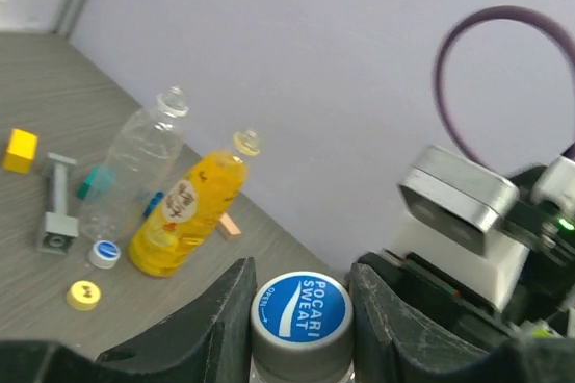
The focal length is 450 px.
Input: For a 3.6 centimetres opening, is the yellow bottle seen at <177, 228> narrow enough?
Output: no
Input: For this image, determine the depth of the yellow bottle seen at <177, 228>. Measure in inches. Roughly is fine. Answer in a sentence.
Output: The yellow bottle seen at <177, 228> has a depth from the camera of 20 inches.
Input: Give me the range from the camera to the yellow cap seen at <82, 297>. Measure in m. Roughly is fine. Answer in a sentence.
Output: In this image, the depth of the yellow cap seen at <82, 297> is roughly 0.45 metres.
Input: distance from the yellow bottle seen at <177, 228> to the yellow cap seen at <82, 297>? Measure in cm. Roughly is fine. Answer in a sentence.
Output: In the real scene, the yellow bottle seen at <177, 228> and the yellow cap seen at <82, 297> are separated by 12 centimetres, point to point.
